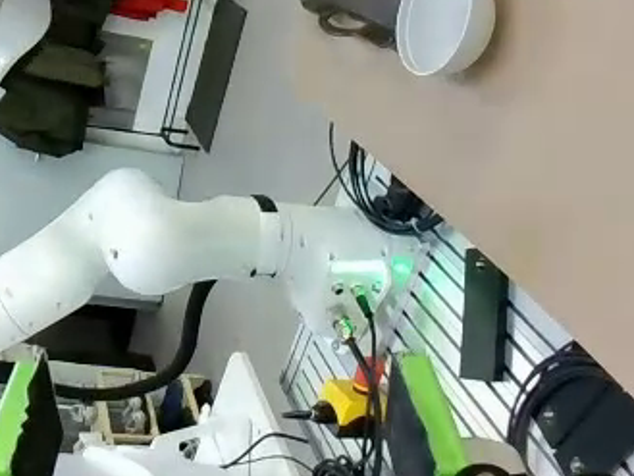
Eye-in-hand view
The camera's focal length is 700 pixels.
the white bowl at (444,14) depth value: 63.9 cm
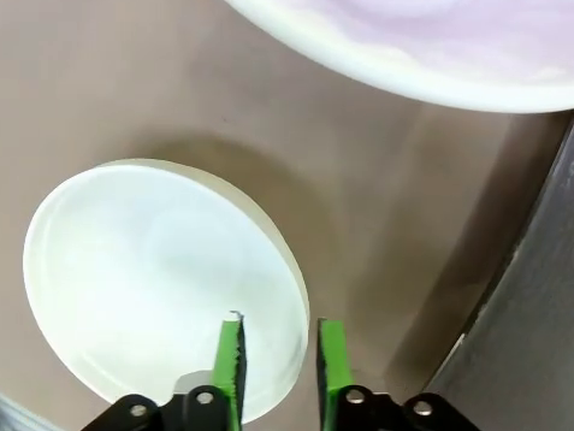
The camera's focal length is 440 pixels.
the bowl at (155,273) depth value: 17.9 cm
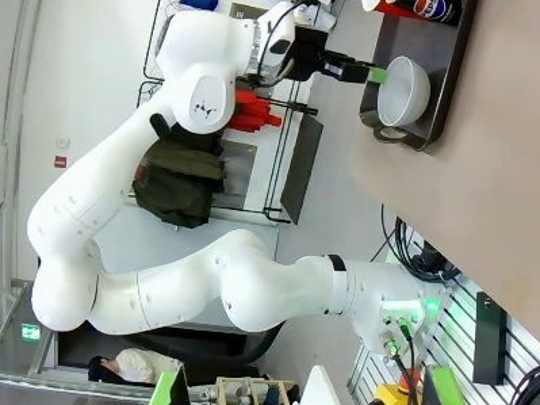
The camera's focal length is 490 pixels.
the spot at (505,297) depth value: 51.6 cm
